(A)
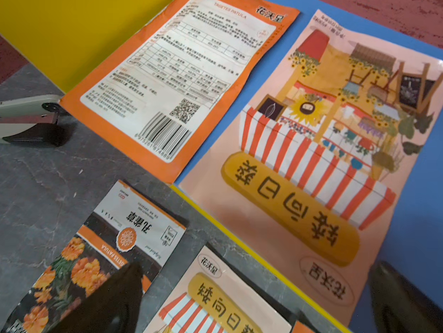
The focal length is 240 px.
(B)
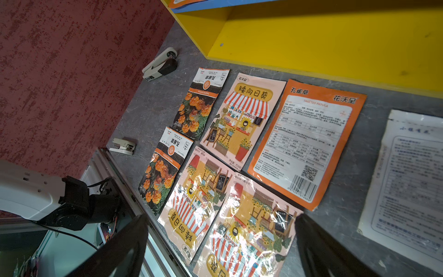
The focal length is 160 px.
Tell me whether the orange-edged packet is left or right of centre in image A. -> left
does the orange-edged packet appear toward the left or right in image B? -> right
